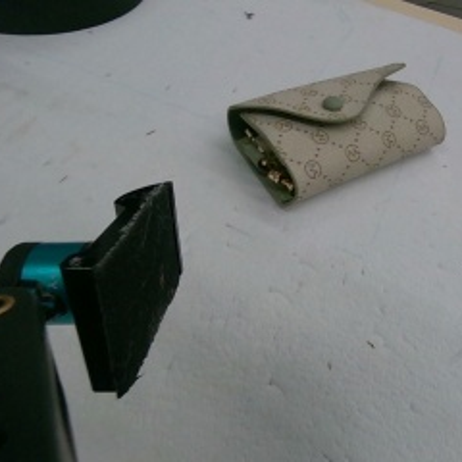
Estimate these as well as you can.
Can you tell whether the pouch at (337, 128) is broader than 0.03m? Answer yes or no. Yes.
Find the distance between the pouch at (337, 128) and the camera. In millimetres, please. Roughly 204mm.
